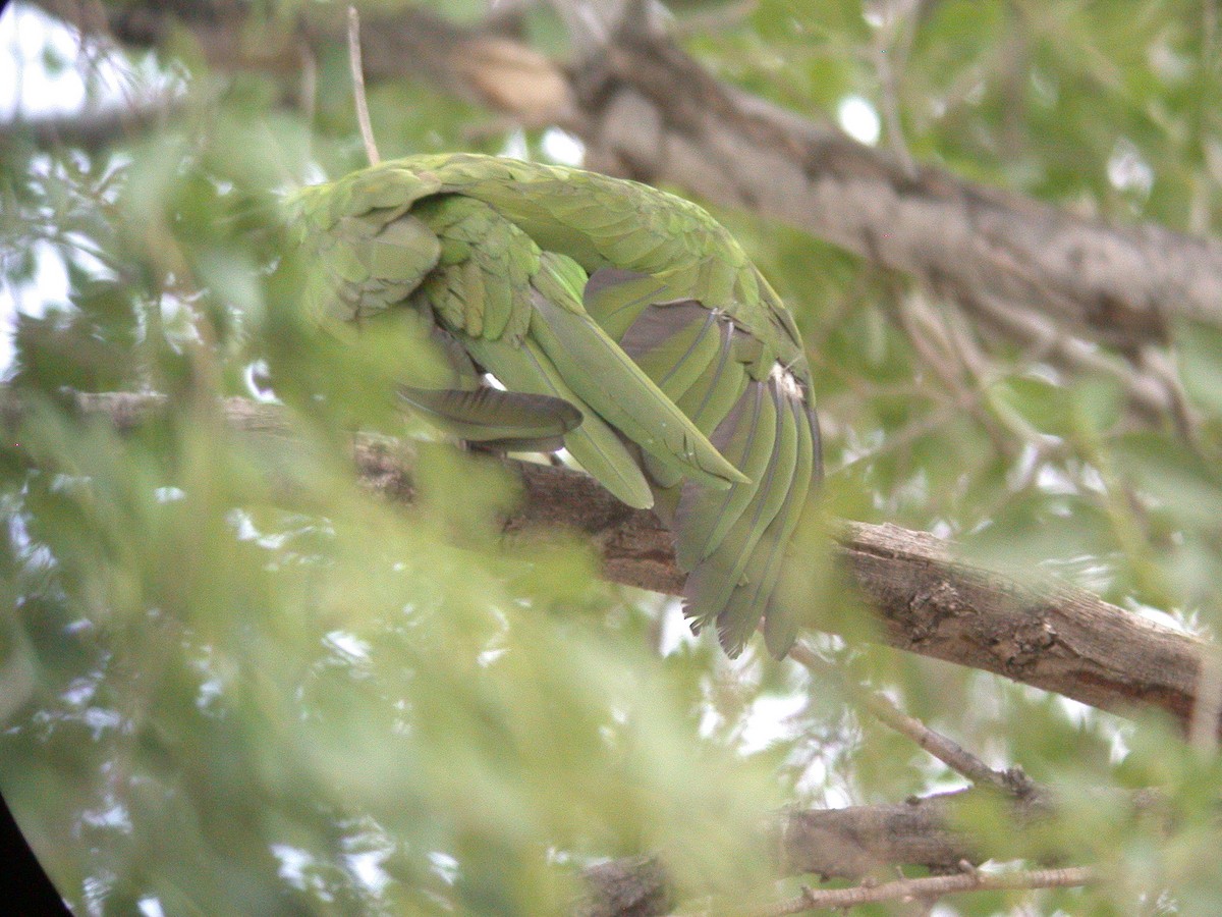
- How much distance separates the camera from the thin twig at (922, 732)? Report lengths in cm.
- 60.2 centimeters
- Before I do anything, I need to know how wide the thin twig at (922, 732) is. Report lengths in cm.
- 0.7 centimeters
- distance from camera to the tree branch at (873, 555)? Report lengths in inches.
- 24.9 inches
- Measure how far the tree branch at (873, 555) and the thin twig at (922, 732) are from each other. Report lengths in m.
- 0.067 meters
